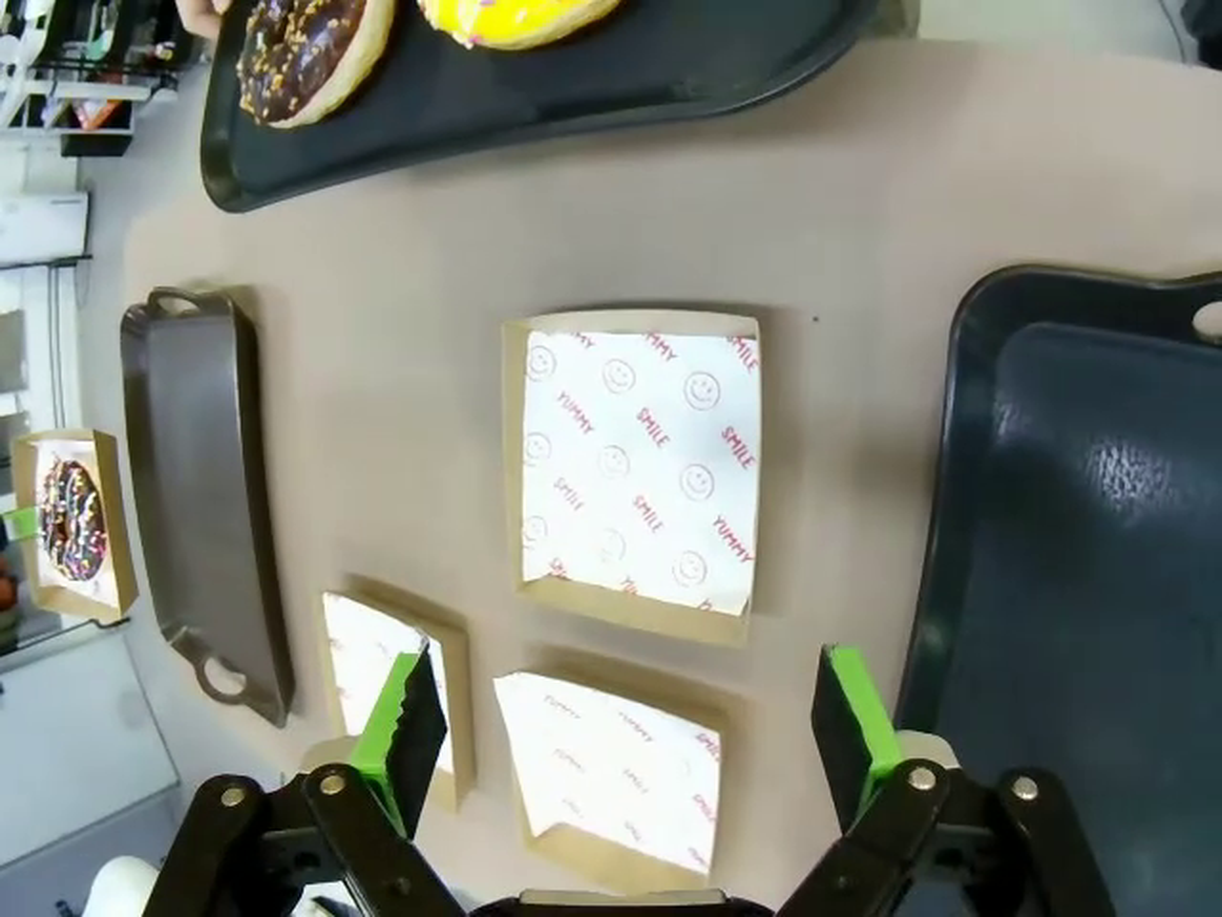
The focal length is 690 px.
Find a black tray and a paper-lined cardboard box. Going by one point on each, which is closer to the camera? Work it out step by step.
Black tray: pixel (663, 58), depth ≈ 27.5 cm
Paper-lined cardboard box: pixel (558, 587), depth ≈ 37.1 cm
Compare the depths: 27.5 < 37.1
Answer: black tray
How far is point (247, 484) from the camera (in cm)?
49.6
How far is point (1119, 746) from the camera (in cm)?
23.6
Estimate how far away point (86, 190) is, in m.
2.75
